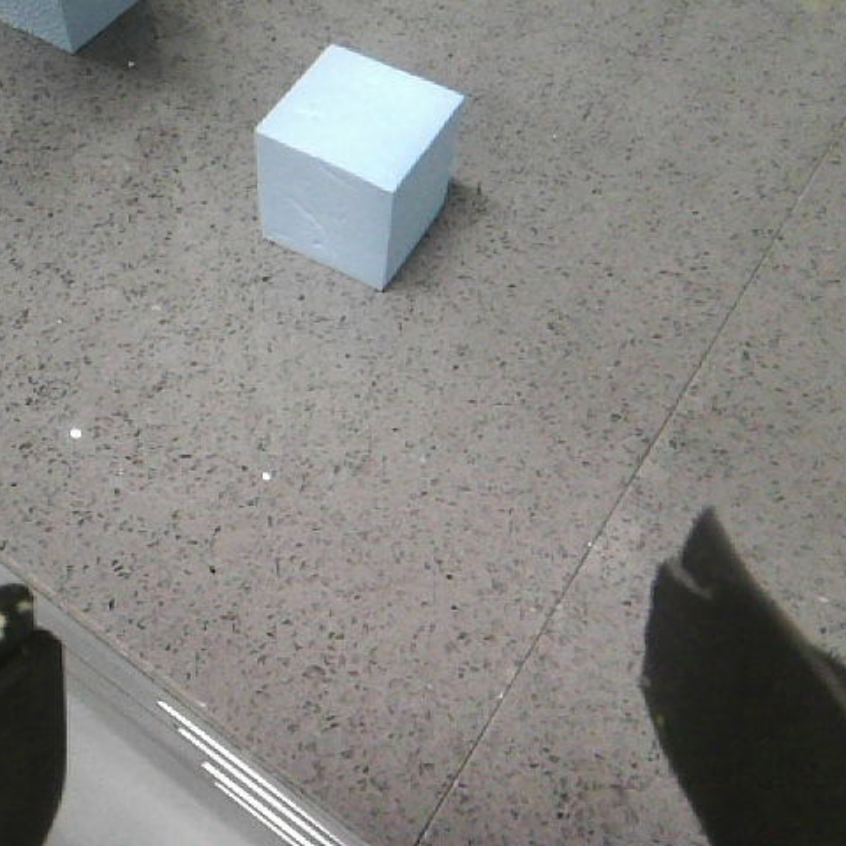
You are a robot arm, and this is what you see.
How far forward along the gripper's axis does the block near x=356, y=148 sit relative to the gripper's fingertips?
23.5 centimetres.
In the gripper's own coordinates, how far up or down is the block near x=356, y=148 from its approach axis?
4.6 centimetres up.
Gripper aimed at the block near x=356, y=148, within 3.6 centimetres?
No.
